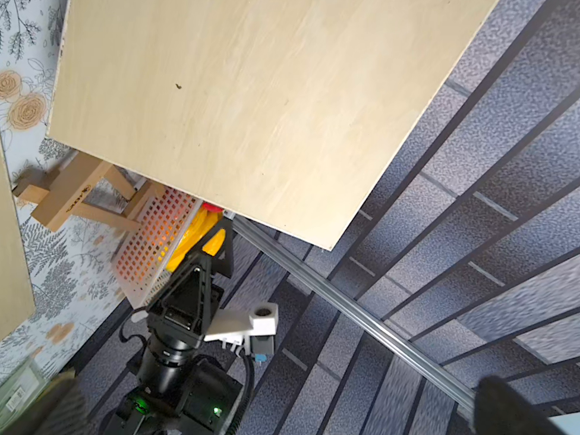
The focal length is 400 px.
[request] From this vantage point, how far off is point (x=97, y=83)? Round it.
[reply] approximately 12 inches
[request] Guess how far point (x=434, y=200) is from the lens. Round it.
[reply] approximately 28 inches
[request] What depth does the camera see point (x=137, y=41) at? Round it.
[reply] approximately 11 inches
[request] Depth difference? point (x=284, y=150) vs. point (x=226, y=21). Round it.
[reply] approximately 2 inches
